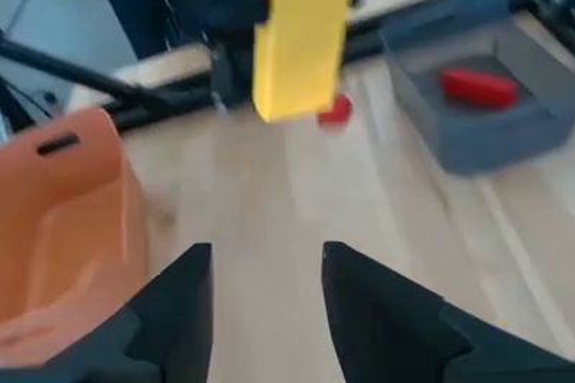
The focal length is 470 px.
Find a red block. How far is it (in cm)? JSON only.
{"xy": [477, 84], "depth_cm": 48.7}
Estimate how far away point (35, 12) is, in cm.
338.4
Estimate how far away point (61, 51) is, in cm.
277.9
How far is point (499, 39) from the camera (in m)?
0.529
